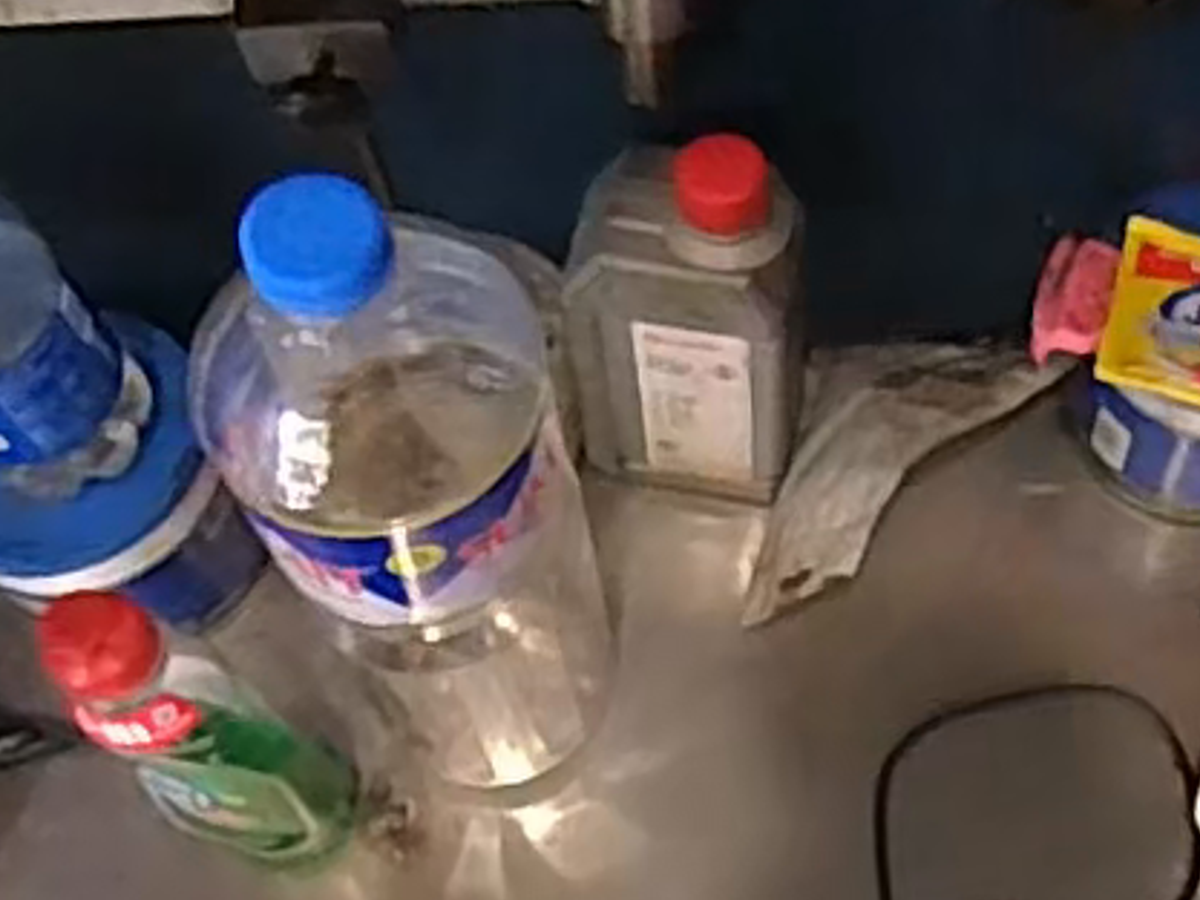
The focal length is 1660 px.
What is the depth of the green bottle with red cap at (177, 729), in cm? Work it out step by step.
Endpoints: (39, 613), (338, 849)
True size ≈ 12.7 cm
Size in pixels = √((338 - 39)² + (849 - 613)²) = 381 px
Distance = focal length · true size / size in pixels = 1660 · 12.7 / 381 = 55.3 cm
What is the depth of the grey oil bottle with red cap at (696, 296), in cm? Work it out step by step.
Endpoints: (703, 135), (703, 494)
True size ≈ 13.2 cm
Size in pixels = 494 - 135 = 359 px
Distance = focal length · true size / size in pixels = 1660 · 13.2 / 359 = 61.0 cm
